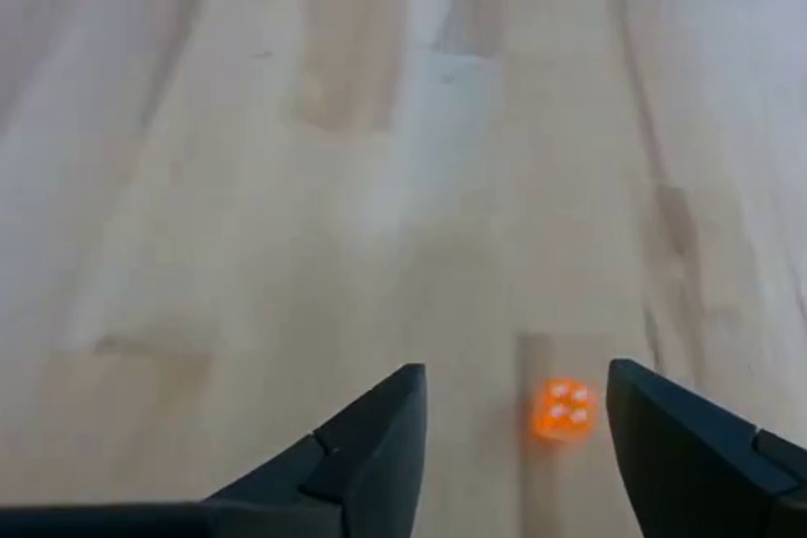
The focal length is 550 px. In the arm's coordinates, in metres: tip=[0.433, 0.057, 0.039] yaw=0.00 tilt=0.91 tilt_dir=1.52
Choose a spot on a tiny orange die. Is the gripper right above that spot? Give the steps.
Tiny orange die: pixel (562, 409)
Going straight down, the gripper lands at: (503, 458)
Gap right in the image ≈ 0.016 m
Gap up in the image ≈ 0.013 m
Image right, in the arm's axes = (cos(yaw), sin(yaw)) = (cos(0.00), sin(0.00)) = (1.000, 0.000)
Image up, in the arm's axes = (-sin(yaw), cos(yaw)) = (0.000, 1.000)
Move = gap right · image right + gap up · image up = 0.016 · (1.000, 0.000) + 0.013 · (0.000, 1.000) = (0.016, 0.013) m
Target = tip + move = (0.433, 0.057) + (0.016, 0.013) = (0.449, 0.070) m
Length of the move = √(0.016² + 0.013²) = 0.021 m
Lined up (within 0.02 m)? 0.021 ≥ 0.02, so no
